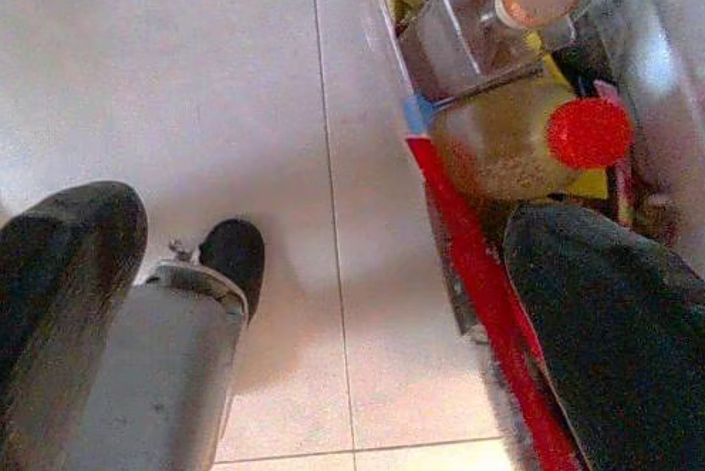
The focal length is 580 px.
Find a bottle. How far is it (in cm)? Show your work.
Location: (513, 143)
Edges: (513, 83), (554, 190)
Size in pixels = sqrt((554 - 513)^2 + (190 - 83)^2) = 115 px
True size ≈ 6.2 cm
Distance from the camera = focal length * true size / size in pixels = 580 * 6.2 / 115 = 31.3 cm
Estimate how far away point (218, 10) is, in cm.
63.4
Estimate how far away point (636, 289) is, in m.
0.07
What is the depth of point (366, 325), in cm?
67.1
